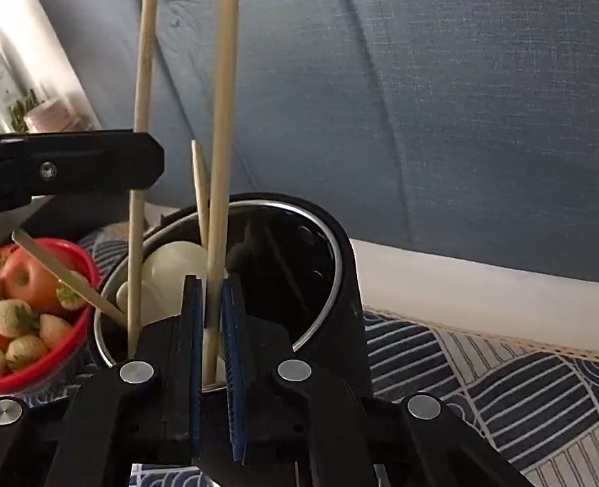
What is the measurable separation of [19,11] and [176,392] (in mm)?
558

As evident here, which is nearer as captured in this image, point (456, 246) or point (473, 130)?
point (473, 130)

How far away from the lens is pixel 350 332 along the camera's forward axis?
0.466 ft

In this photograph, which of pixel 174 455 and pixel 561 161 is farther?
pixel 561 161

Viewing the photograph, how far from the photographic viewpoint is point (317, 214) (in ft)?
0.56

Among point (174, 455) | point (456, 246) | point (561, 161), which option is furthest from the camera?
point (456, 246)

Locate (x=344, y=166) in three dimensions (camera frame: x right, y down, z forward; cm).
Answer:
(3.5, -5.8, 32.2)

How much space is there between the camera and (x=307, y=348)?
0.412 feet

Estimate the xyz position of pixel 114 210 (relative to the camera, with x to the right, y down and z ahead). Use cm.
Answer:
(-25.0, -4.1, 53.5)

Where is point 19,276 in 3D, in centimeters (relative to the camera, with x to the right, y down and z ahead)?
(-23.2, 3.6, 30.2)

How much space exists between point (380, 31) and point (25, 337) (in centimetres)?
33.2

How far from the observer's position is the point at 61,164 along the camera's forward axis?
10.3cm

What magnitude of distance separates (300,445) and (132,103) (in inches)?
16.74

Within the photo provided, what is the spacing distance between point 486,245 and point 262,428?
0.27 m

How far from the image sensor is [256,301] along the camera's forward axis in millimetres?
209

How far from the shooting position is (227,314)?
0.352ft

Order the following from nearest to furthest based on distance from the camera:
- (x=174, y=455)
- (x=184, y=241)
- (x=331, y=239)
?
1. (x=174, y=455)
2. (x=331, y=239)
3. (x=184, y=241)

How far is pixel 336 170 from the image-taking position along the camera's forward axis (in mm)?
329

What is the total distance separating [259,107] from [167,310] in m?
0.20

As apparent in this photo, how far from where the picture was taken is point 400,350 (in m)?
0.29

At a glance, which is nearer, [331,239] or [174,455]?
[174,455]

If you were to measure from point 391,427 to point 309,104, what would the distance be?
0.26m

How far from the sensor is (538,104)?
0.681 ft
